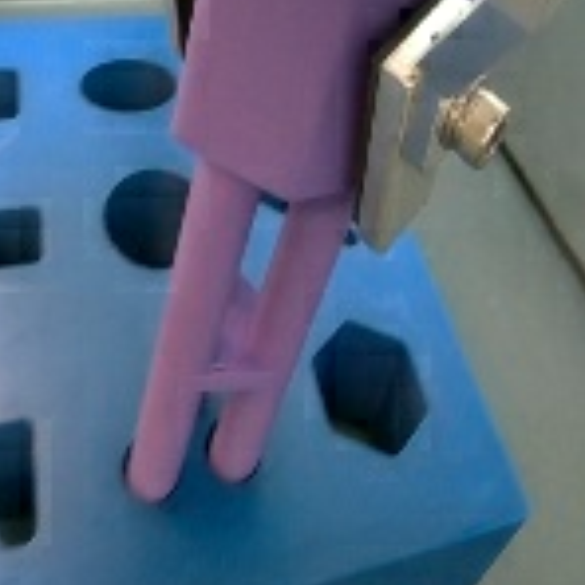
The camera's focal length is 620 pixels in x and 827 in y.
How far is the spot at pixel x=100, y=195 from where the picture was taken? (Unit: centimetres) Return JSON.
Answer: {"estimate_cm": 24.7}
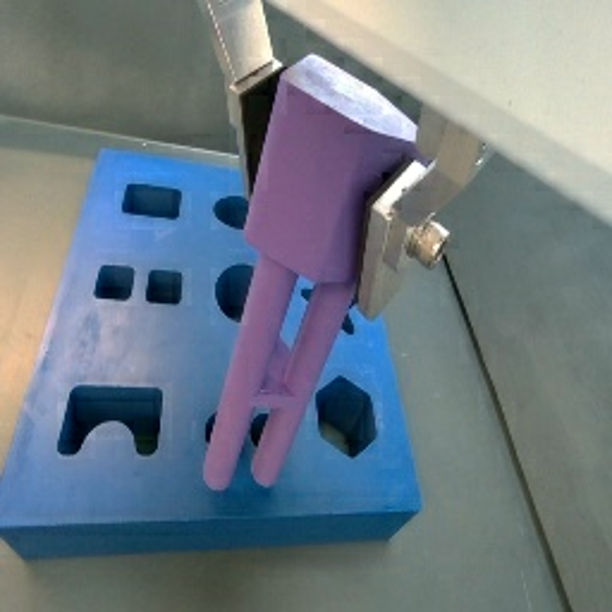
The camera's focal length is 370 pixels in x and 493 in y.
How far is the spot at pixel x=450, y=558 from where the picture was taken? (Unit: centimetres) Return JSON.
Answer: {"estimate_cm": 26.4}
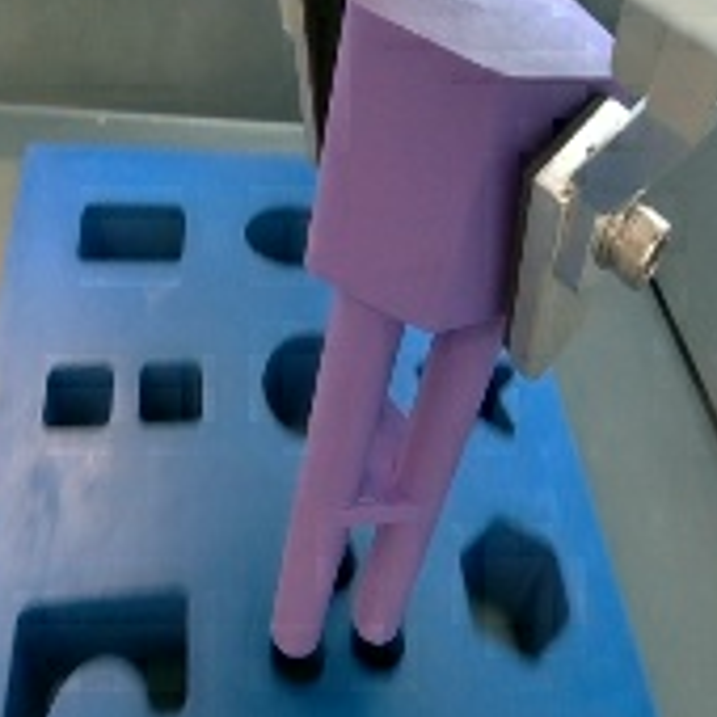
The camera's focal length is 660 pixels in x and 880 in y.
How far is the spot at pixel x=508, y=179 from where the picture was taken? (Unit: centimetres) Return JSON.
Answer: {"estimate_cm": 11.2}
